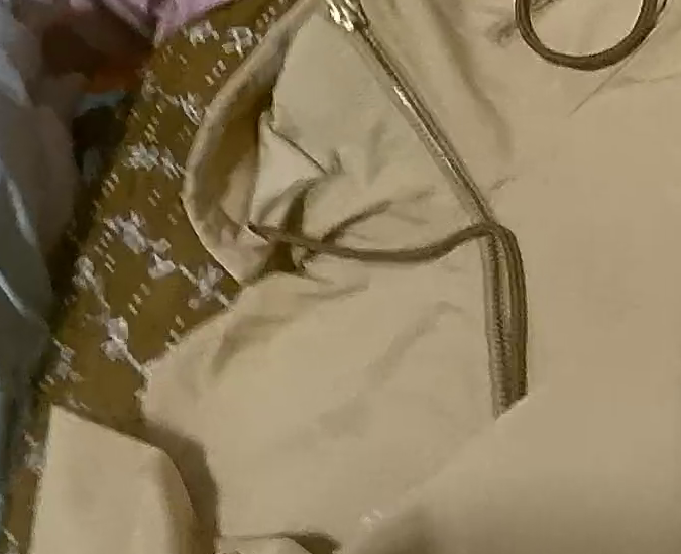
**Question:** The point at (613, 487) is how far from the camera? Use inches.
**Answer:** 8 inches

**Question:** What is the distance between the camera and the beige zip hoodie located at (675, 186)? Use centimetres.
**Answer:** 22 centimetres

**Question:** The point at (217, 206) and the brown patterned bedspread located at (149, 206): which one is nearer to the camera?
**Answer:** the point at (217, 206)

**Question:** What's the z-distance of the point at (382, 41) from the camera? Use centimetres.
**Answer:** 29 centimetres

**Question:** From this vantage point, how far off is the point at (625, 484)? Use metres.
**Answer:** 0.19 metres

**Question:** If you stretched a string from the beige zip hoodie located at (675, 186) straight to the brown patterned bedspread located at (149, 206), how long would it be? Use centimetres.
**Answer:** 50 centimetres

